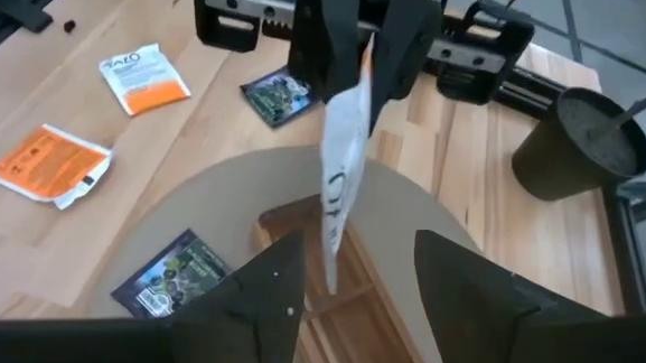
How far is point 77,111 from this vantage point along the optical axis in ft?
1.156

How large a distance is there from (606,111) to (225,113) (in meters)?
0.438

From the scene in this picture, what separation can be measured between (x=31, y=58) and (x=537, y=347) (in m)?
0.475

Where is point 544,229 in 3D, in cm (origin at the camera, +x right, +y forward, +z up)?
(26.6, 42.6, -5.7)

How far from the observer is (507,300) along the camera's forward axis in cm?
6.4

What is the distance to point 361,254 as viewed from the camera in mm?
301

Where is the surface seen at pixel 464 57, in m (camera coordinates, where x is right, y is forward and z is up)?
(0.081, 0.206, 0.071)

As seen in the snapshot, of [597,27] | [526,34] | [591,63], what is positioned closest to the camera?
[526,34]

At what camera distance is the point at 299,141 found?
0.399 m

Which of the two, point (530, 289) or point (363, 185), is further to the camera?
point (363, 185)

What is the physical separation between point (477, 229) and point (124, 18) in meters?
0.470

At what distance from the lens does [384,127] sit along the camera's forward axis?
0.440 metres

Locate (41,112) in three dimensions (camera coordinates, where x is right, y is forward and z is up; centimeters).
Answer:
(-26.4, 34.3, 6.5)

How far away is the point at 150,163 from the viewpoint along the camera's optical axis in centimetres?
34.6

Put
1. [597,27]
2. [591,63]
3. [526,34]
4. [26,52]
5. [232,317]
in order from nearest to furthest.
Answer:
[232,317], [526,34], [26,52], [591,63], [597,27]

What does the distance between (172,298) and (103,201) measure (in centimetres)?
10.9

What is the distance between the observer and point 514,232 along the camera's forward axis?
0.413 m

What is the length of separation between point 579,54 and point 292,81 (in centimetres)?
269.6

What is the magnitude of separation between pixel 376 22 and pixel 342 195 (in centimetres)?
11.6

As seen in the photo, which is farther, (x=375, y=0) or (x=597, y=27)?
(x=597, y=27)

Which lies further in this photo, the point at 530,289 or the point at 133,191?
the point at 133,191

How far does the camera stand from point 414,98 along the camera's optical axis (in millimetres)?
479

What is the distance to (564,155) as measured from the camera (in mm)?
383
